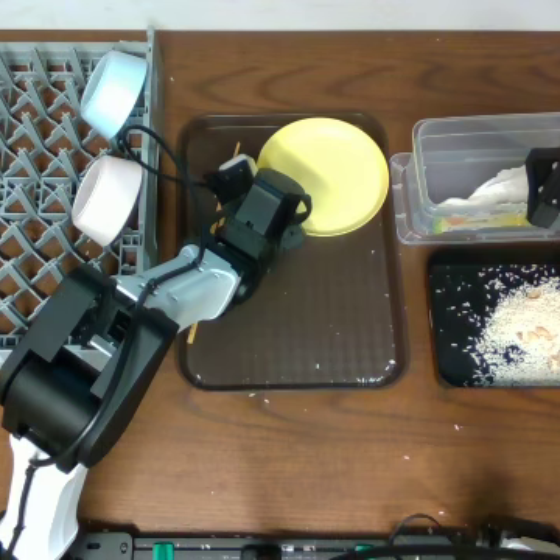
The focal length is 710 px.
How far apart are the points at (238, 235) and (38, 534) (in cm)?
34.8
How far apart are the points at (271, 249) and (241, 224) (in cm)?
7.7
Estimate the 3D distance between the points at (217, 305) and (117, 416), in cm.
19.8
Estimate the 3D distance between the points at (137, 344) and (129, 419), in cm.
7.3
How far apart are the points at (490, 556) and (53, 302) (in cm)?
49.3
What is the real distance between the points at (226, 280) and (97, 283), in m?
0.170
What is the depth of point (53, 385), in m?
0.511
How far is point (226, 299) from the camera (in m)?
0.681
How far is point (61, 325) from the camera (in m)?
0.515
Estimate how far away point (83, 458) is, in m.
0.503
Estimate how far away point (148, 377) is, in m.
0.520
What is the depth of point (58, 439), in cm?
50.8
